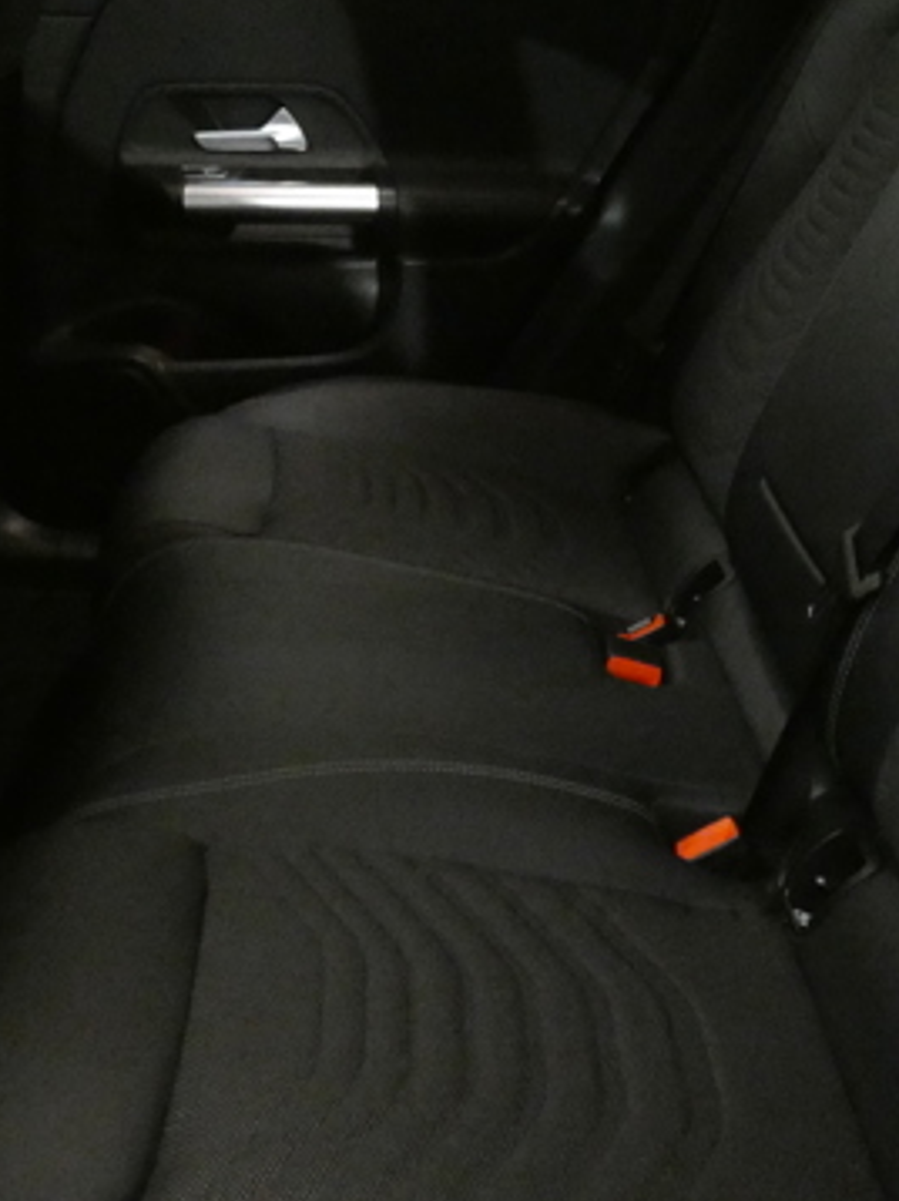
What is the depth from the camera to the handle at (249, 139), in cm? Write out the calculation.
Opposite edges: (192, 137), (306, 136)
True span across the view ~ 12.4 cm
Span in the image = sqrt((306 - 192)**2 + (137 - 136)**2) = 114 px
Focal length ~ 1550 px
Distance from the camera = focal length * true span / span in the image = 1550 * 12.4 / 114 = 168.6 cm
